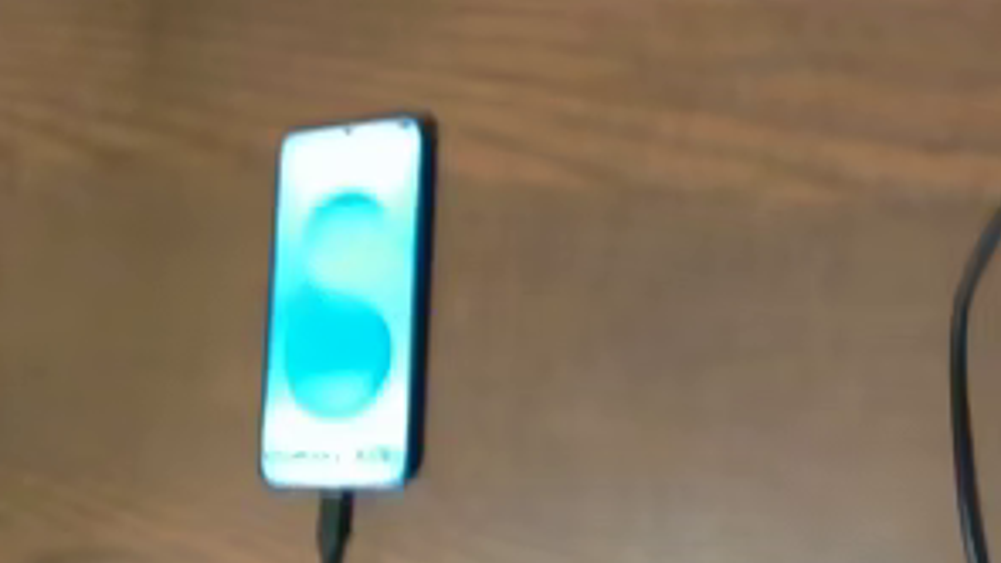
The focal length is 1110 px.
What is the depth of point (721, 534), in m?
0.409
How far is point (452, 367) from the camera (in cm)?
45.8
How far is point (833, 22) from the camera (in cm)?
42.1
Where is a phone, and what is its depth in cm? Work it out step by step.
Pixel: (351, 211)
Edge pixels: (339, 486), (357, 124)
Size in the image = √((357 − 339)² + (486 − 124)²) = 362 px
Real size ≈ 15.8 cm
Distance from the camera = focal length × real size ÷ size in the image = 1110 × 15.8 ÷ 362 = 48.4 cm
